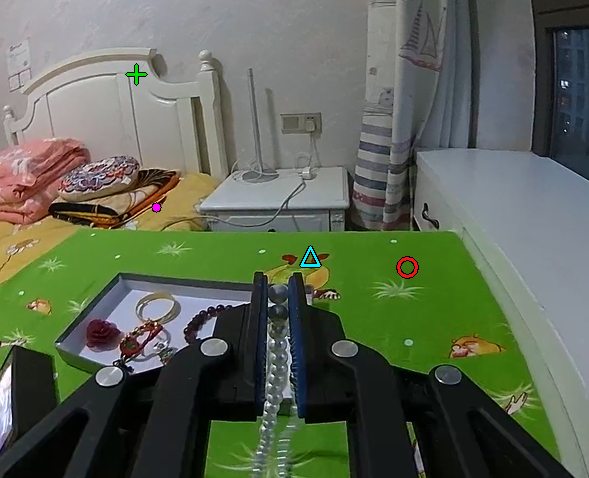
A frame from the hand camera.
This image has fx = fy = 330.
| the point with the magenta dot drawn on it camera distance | 1.187 m |
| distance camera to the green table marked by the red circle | 0.482 m |
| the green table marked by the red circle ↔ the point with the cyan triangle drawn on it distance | 0.152 m |
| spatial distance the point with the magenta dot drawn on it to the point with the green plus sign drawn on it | 0.686 m |
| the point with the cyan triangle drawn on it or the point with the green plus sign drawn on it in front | the point with the cyan triangle drawn on it |
